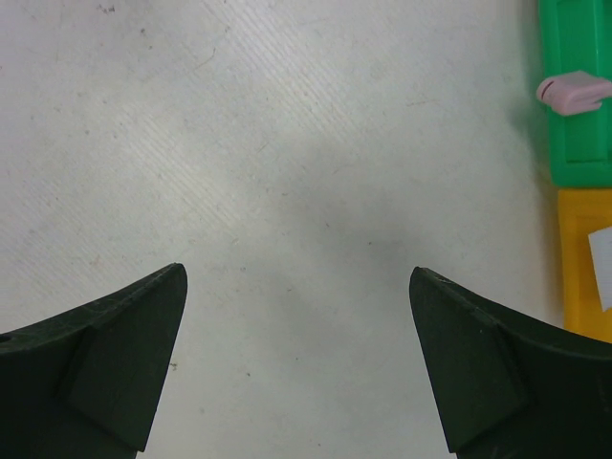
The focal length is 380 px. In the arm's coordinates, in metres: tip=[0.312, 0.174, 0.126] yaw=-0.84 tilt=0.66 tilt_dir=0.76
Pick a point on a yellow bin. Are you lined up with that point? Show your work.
Yellow bin: at (585, 209)
Going straight down, the gripper lands at: (303, 219)
Error right in the image ≈ 0.169 m
Error up in the image ≈ 0.015 m
Image right, in the arm's axes = (cos(yaw), sin(yaw)) = (cos(-0.84), sin(-0.84)) = (0.667, -0.745)
Image up, in the arm's axes = (-sin(yaw), cos(yaw)) = (0.745, 0.667)
Move = error right × image right + error up × image up = 0.169 × (0.667, -0.745) + 0.015 × (0.745, 0.667) = (0.124, -0.116) m
Target = tip + move = (0.312, 0.174) + (0.124, -0.116) = (0.436, 0.058) m
Distance to move = √(0.124² + (-0.116)²) = 0.170 m
Lined up (within 0.02 m)? 0.170 ≥ 0.02, so no
